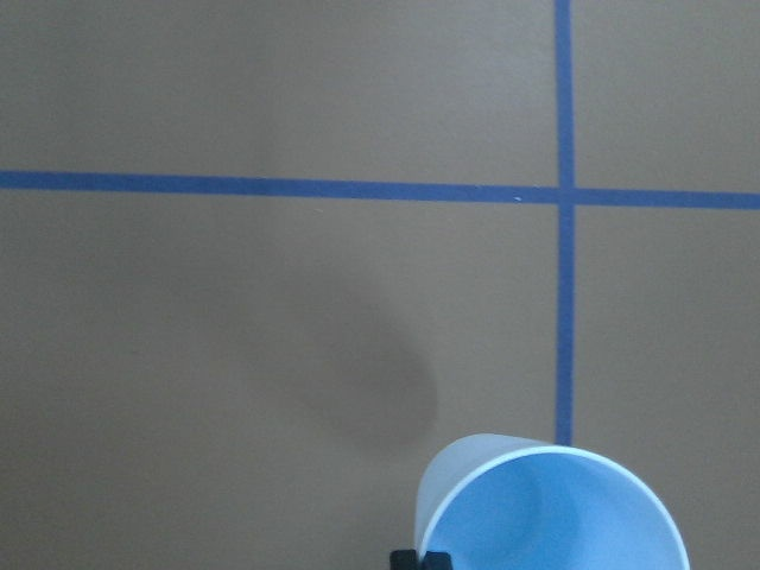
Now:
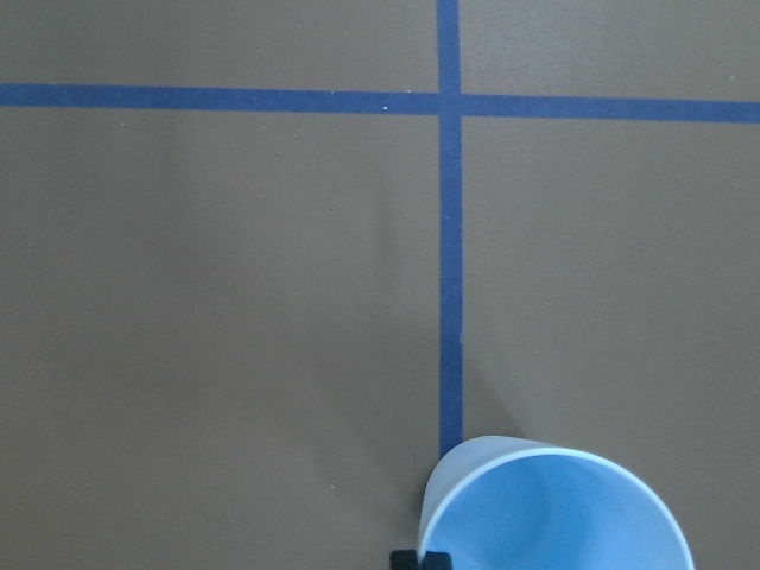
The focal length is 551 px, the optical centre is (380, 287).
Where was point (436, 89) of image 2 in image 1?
[556, 184]
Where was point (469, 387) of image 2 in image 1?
[578, 413]
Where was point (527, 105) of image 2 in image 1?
[624, 197]
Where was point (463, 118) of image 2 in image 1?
[577, 206]
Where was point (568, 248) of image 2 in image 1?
[652, 308]
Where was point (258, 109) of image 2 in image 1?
[421, 198]
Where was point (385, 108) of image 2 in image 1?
[516, 198]
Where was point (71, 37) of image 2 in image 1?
[278, 139]
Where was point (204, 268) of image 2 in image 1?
[381, 321]
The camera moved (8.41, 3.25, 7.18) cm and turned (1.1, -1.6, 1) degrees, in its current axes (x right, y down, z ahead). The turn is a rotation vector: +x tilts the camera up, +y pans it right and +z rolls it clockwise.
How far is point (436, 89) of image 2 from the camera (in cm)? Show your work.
Match in image 1: (556, 184)
Lens distortion: small
With the camera's turn undone = (556, 184) rotated by (-1.1, 1.6, -1) degrees = (571, 191)
Parallax in x = 571 - 436 = 135 px
Pixels from centre = 571 - 380 = 191 px
Depth = (focal length * move right - pixels from centre * move ahead) / parallax = (551 * 8.41 - 191 * 7.18) / 135 = (4633.91 - 1371.38) / 135 = 3262.53 / 135 = 24.2 cm
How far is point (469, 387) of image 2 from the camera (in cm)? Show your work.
Match in image 1: (578, 413)
Lens distortion: small
With the camera's turn undone = (578, 413) rotated by (-1.1, 1.6, -1) degrees = (599, 422)
Parallax in x = 599 - 469 = 130 px
Pixels from centre = 599 - 380 = 219 px
Depth = (focal length * move right - pixels from centre * move ahead) / parallax = (551 * 8.41 - 219 * 7.18) / 130 = (4633.91 - 1572.42) / 130 = 3061.49 / 130 = 23.5 cm
